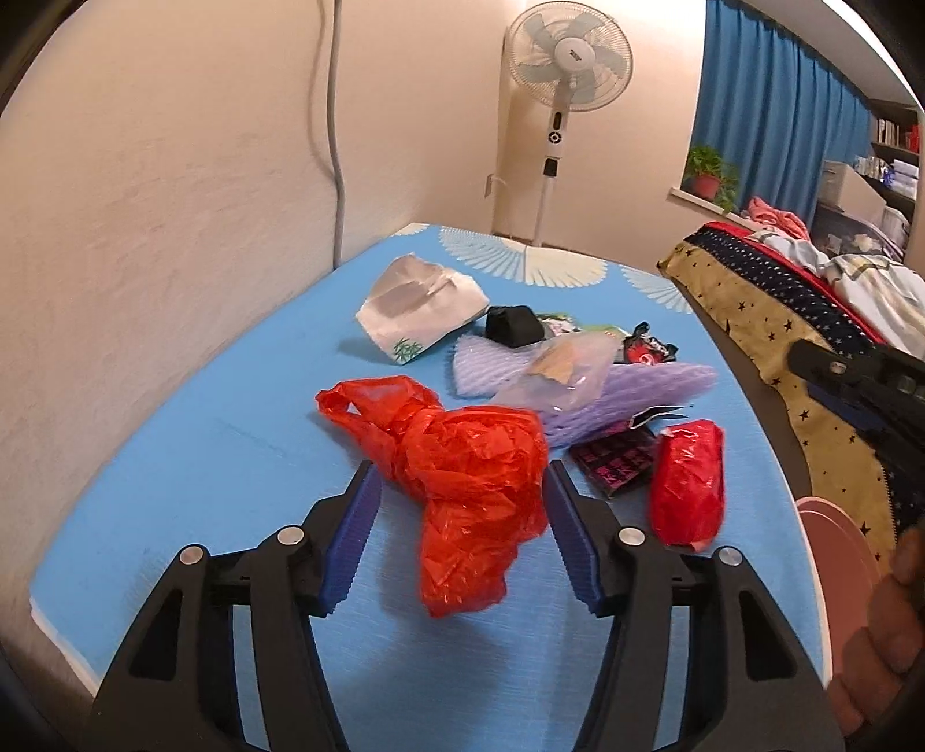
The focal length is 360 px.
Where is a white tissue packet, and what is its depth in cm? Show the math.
Position in the image: (417, 313)
Endpoints: (369, 338), (458, 271)
Apparent size = sqrt((458 - 369)^2 + (338 - 271)^2) = 111 px
Actual size: about 8.1 cm
Distance = focal length * actual size / apparent size = 360 * 8.1 / 111 = 26.3 cm
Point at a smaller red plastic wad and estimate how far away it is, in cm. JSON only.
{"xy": [688, 486], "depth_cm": 15.9}
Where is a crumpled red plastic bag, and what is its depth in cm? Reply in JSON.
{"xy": [463, 480], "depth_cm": 12.4}
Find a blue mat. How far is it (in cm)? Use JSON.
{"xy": [203, 463], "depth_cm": 16.6}
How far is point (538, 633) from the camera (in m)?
0.125
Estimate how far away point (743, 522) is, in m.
0.172
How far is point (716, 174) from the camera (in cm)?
120.3
